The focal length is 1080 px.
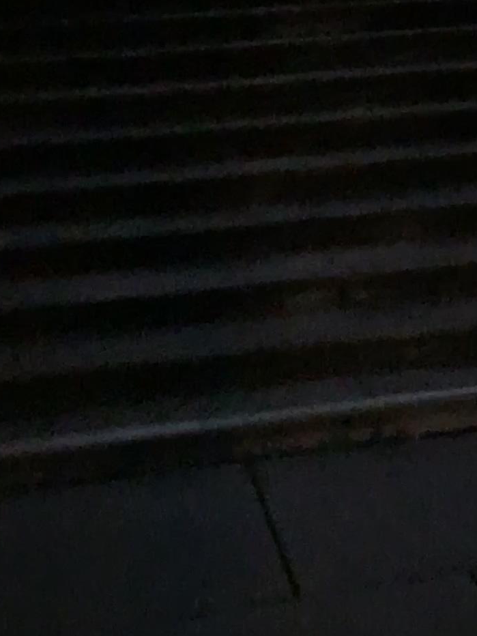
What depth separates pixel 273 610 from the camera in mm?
2507

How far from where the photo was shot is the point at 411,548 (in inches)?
109

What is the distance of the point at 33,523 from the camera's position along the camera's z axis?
120 inches

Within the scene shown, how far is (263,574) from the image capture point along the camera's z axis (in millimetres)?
2677
